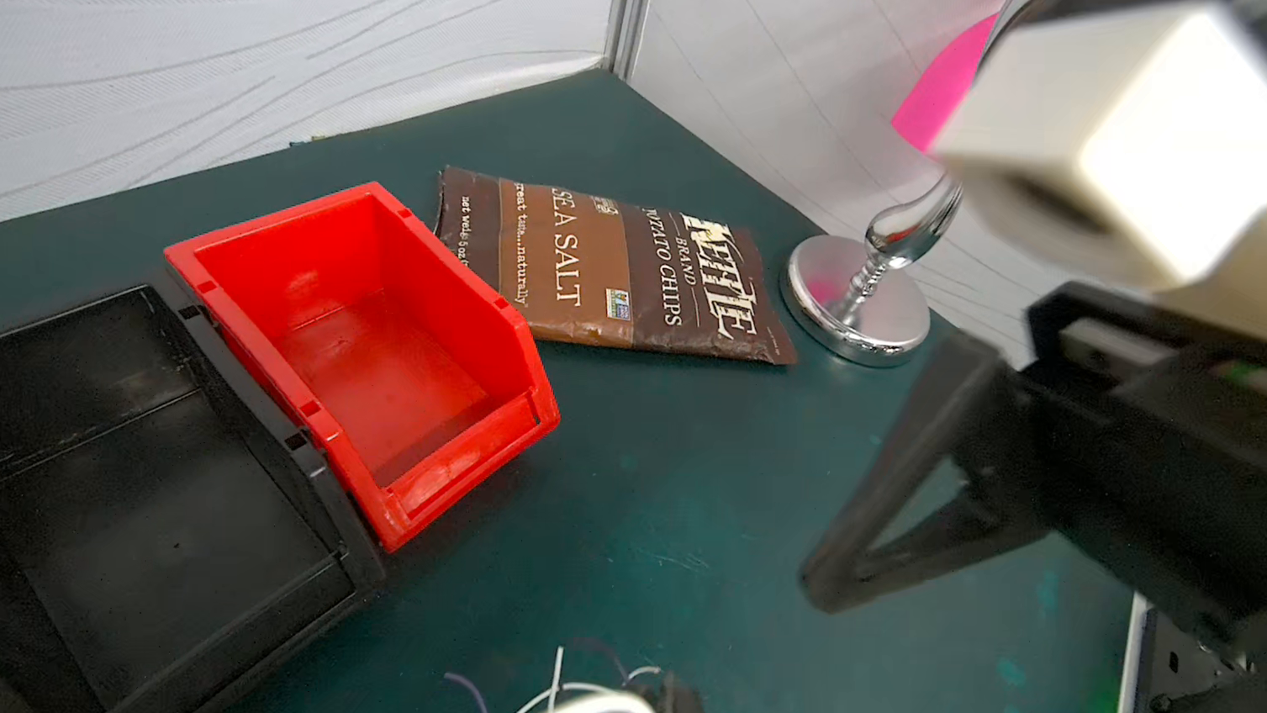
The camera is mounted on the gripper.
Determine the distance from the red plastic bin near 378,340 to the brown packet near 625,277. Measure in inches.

Best guess: 7.2 in.

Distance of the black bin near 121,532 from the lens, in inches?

10.8 in.

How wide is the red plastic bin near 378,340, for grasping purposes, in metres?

I'd say 0.120 m.

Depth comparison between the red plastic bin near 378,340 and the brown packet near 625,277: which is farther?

The farther one is the brown packet.

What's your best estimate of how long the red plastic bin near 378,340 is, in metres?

0.179 m or so.

